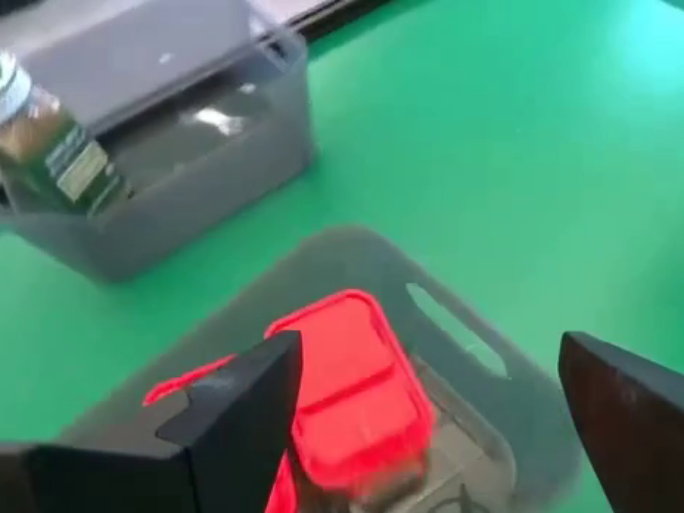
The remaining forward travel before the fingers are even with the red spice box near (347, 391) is 1.7 inches.
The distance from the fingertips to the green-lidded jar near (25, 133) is 10.4 inches.
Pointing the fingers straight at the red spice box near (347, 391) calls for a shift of 0.8 inches left and 1.6 inches down.
